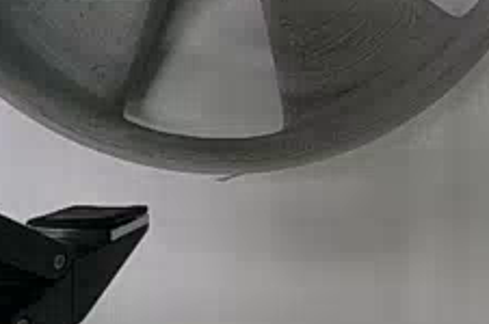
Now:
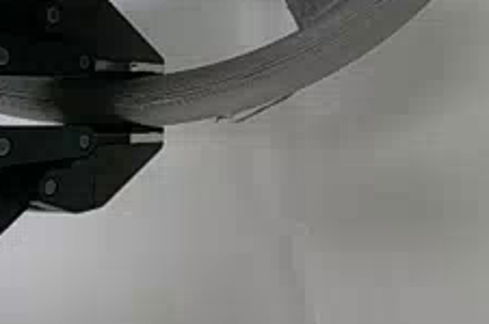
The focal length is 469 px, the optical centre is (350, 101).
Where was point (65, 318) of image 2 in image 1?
out of view
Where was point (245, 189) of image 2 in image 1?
[392, 294]
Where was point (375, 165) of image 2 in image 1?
out of view
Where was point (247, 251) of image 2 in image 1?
out of view
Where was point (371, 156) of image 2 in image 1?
out of view
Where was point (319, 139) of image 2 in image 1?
out of view
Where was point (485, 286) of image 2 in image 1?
out of view
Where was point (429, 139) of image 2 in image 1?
out of view
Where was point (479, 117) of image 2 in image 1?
out of view
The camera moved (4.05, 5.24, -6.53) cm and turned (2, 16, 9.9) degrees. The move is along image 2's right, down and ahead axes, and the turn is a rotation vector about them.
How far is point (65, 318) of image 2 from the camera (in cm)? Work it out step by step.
Same point in image 1: out of view, so can't triangulate
Depth by eye ≈ 27.1 cm
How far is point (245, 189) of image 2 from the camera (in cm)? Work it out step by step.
Same point in image 1: (392, 294)
Lens distortion: small
With the camera's turn undone = (392, 294) rotated by (-2, -16, -9.9) degrees = (295, 315)
Parallax in y = 315 - 189 = 126 px
Pixels from centre = 315 - 101 = 214 px
Depth = (focal length * move down - pixels from centre * move ahead) / parallax = (469 * 5.24 - 214 * (-6.53)) / 126 = (2457.56 - (-1397.42)) / 126 = 3854.98 / 126 = 30.6 cm
